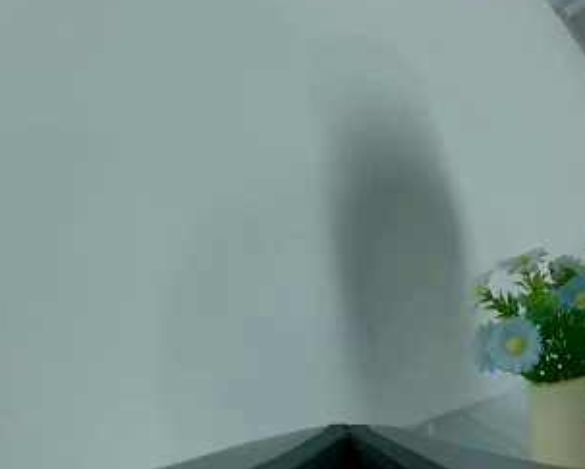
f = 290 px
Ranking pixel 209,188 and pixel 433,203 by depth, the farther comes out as pixel 433,203.
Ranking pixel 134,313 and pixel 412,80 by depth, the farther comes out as pixel 412,80.
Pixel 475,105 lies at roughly 460 mm from the camera.
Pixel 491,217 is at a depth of 425 mm.
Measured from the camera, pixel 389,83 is 423 mm away.
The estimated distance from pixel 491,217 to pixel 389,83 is 274 mm.
